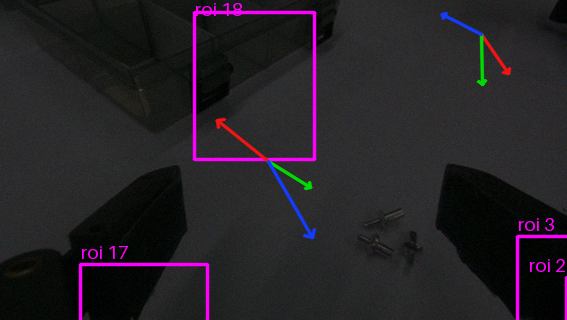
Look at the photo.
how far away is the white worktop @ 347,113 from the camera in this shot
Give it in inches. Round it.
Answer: approx. 8in
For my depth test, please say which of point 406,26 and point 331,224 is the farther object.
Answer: point 406,26
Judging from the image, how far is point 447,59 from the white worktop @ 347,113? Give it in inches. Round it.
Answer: approx. 5in
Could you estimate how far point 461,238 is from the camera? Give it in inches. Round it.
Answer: approx. 3in
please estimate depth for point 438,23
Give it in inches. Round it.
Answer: approx. 12in
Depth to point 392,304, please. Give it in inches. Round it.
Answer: approx. 5in
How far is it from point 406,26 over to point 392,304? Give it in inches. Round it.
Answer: approx. 11in
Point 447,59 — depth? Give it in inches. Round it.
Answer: approx. 10in
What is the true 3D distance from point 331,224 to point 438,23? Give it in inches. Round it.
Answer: approx. 11in
